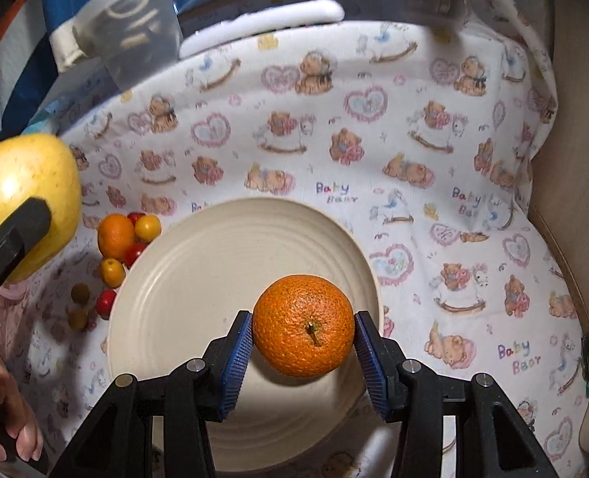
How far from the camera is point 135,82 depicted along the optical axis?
16.3 cm

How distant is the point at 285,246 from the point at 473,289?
0.145m

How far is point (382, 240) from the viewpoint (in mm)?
181

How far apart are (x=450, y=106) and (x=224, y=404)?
0.783ft

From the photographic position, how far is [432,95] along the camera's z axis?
0.161 m

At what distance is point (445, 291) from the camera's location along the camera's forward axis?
0.157m

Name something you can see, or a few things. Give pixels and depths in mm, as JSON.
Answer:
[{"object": "cloth", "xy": [172, 190], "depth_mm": 242}]

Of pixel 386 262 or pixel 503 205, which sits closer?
pixel 386 262

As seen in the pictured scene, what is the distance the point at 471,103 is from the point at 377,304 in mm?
180

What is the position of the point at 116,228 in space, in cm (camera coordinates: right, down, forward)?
(-17.7, -1.2, 20.7)

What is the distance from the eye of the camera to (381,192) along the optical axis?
0.216 metres

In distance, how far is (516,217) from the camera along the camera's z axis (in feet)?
0.598

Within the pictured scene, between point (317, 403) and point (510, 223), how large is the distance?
0.234 metres

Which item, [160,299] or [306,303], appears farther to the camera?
[160,299]

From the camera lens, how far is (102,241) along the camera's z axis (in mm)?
206

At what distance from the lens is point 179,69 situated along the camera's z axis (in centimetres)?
15.5

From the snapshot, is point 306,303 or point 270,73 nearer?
point 306,303

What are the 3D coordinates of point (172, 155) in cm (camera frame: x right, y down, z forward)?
(-11.5, -8.0, 21.2)
